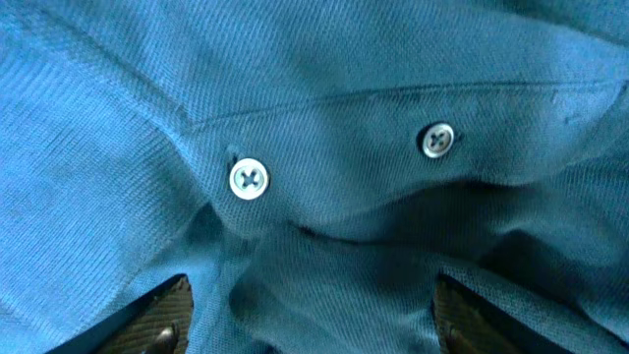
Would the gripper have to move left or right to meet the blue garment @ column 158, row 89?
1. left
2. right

1.

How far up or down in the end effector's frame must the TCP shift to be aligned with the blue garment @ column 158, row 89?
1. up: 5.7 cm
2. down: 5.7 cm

1.

